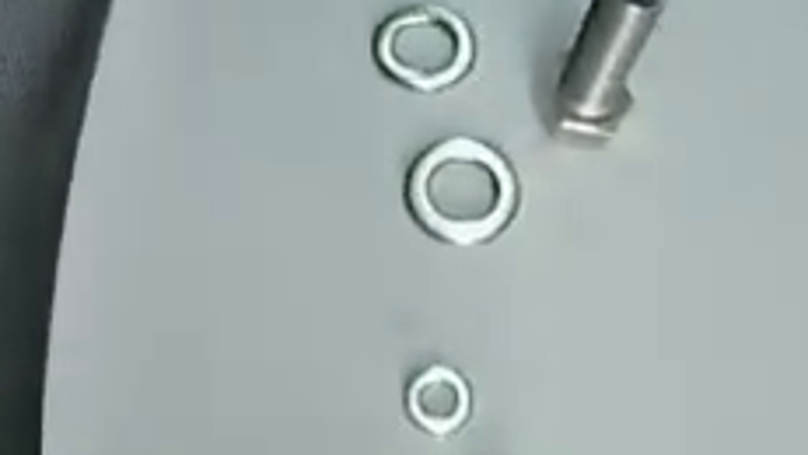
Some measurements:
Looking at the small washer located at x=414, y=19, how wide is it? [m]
Maybe 0.034 metres.

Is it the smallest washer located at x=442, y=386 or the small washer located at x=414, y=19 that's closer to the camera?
The smallest washer is nearer.

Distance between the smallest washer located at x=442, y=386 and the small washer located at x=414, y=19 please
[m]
My estimate is 0.130 metres.

